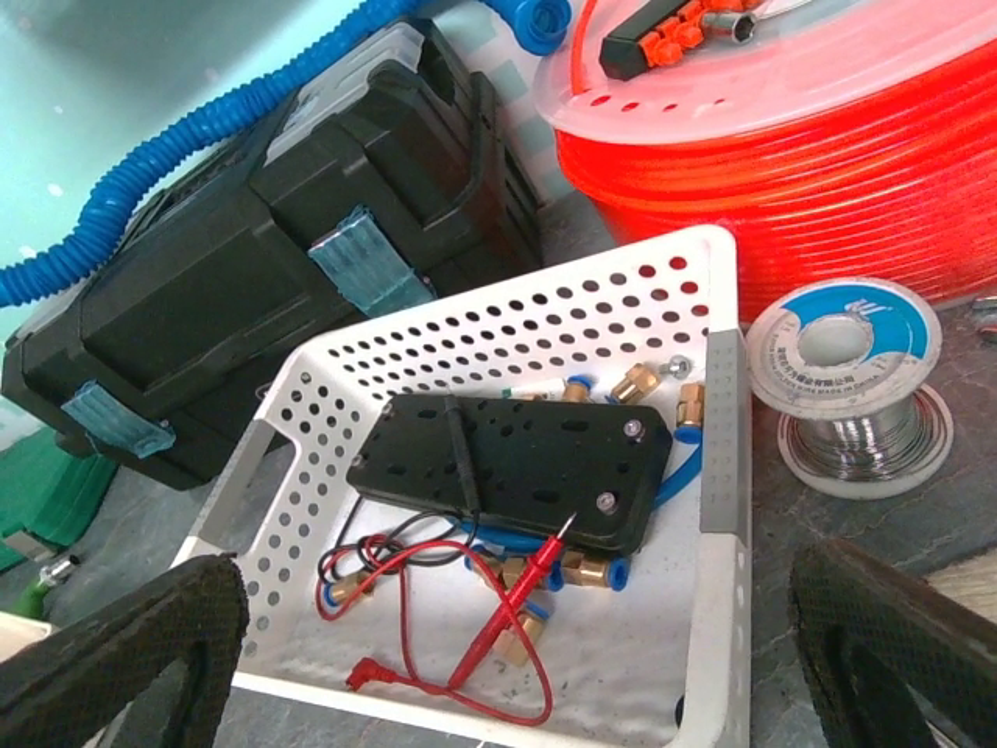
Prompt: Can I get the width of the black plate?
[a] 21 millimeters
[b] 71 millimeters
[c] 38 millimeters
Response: [b]

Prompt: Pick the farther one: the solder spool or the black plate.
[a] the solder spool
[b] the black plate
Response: [b]

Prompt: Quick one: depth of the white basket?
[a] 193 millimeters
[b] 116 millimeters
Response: [a]

